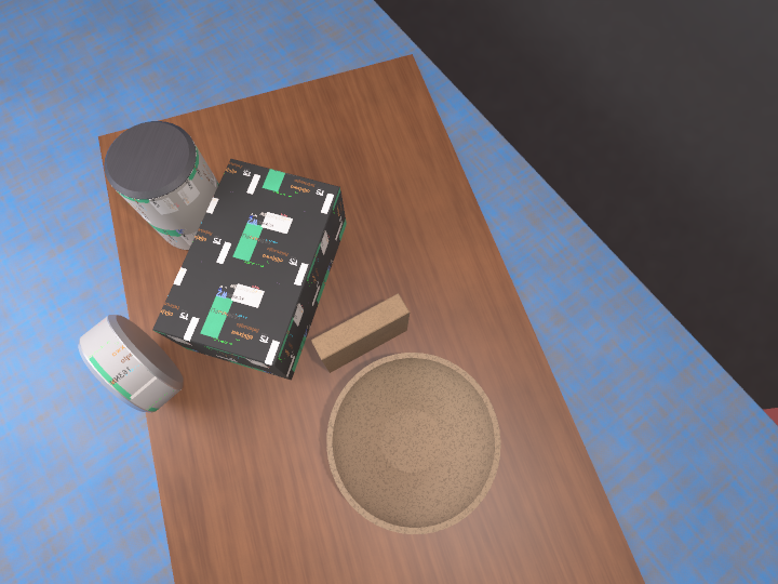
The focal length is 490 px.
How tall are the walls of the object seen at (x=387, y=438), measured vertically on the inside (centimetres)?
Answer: 4.4
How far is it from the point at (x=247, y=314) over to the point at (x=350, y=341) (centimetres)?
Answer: 8.5
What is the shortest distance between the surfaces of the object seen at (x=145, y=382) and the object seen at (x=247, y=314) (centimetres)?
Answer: 1.6
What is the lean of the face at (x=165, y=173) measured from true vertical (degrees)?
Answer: 90
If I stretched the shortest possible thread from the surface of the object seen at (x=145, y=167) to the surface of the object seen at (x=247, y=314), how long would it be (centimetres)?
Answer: 0.8
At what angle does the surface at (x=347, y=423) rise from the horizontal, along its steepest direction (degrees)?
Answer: 52
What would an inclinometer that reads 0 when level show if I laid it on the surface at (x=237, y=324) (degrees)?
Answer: 0
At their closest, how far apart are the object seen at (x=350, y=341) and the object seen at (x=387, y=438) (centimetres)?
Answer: 1.9
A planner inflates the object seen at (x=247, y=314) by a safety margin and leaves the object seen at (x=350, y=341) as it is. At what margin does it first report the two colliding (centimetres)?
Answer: 1.8
